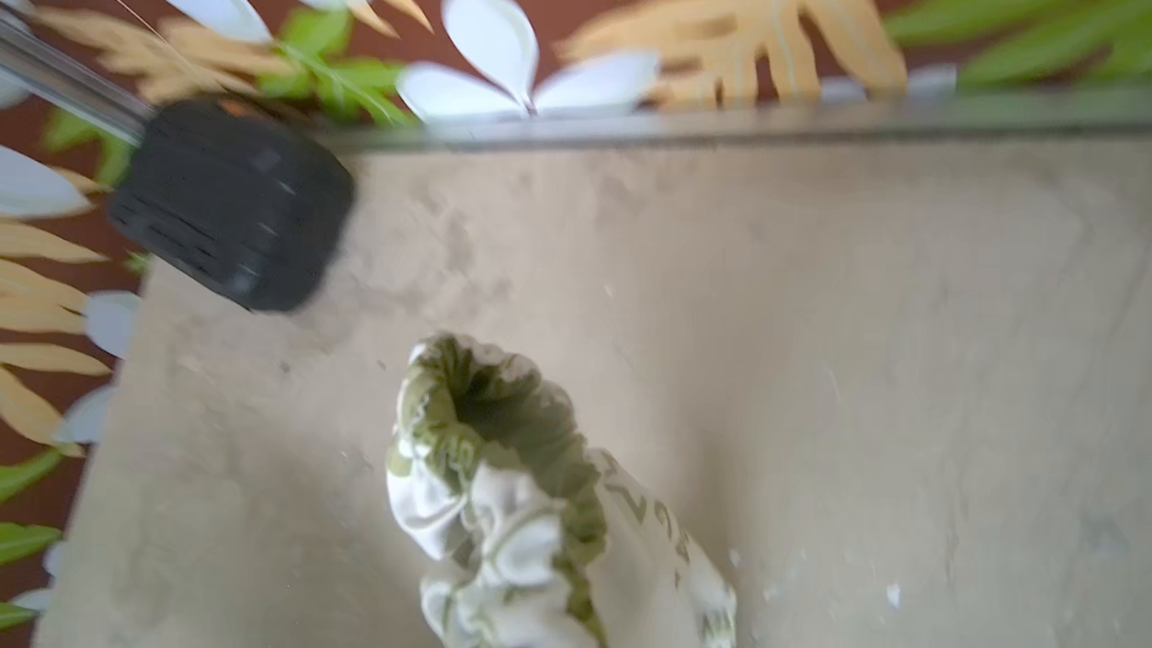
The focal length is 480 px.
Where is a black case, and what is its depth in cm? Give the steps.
Pixel: (235, 195)
Endpoints: (196, 280), (276, 117)
Apparent size = √((276 - 196)² + (280 - 117)²) = 182 px
Actual size ≈ 13.8 cm
Distance from the camera = focal length · actual size / apparent size = 480 · 13.8 / 182 = 36.4 cm
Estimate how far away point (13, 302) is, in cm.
48.3
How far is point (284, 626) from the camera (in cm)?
36.4
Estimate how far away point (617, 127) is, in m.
0.352
